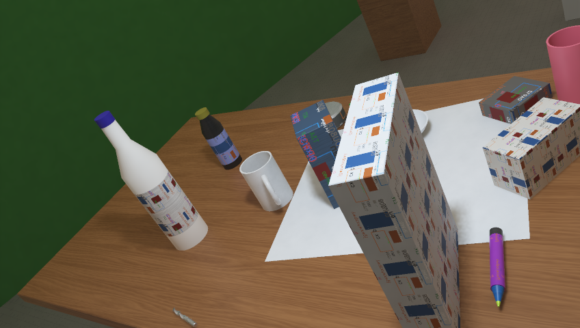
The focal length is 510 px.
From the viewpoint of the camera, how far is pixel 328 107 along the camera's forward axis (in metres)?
1.145

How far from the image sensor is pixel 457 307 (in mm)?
621

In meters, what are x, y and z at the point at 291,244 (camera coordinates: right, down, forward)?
(0.003, 0.137, 0.875)

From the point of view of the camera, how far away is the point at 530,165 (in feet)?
2.291

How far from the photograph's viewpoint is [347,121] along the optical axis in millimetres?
567

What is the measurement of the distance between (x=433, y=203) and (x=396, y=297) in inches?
5.07

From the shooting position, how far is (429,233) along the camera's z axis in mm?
570

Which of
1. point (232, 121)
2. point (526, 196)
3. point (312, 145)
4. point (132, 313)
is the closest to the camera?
point (526, 196)

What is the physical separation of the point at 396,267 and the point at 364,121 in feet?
0.512

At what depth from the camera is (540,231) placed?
669mm

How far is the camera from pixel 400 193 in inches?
19.59

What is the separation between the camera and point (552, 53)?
2.648 feet

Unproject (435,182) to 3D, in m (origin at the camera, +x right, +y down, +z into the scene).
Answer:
(0.187, 0.023, 0.663)

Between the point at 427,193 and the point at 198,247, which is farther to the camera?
the point at 198,247

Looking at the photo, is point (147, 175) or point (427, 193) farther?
point (147, 175)

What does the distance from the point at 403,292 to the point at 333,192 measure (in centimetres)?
15.2

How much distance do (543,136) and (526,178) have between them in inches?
2.43

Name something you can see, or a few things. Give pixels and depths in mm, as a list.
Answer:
- box (318, 142): 832 mm
- mug (266, 180): 918 mm
- marker (496, 264): 638 mm
